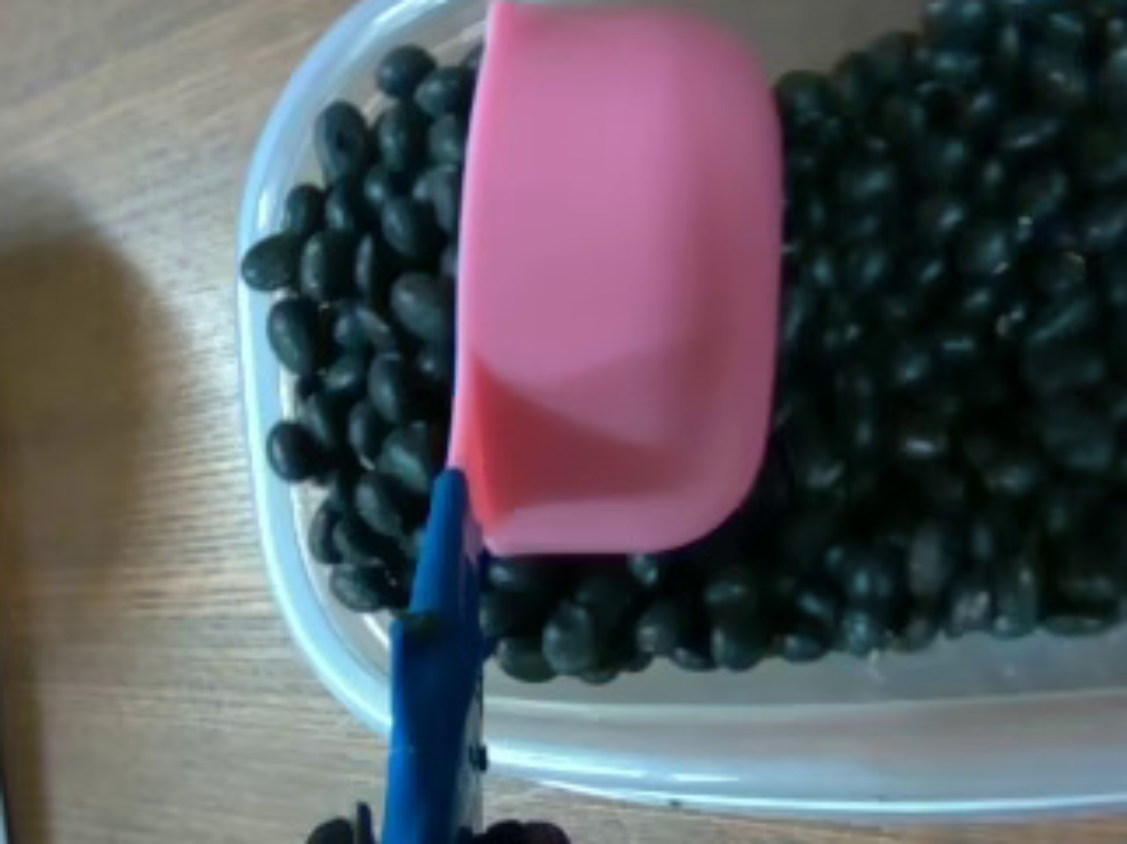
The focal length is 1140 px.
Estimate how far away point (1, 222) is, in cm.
33.7
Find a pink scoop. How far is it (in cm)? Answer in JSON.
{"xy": [617, 278], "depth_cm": 12.7}
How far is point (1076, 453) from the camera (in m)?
0.149
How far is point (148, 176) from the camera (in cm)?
30.2
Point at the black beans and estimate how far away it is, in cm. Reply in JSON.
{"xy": [1090, 292], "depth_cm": 15.5}
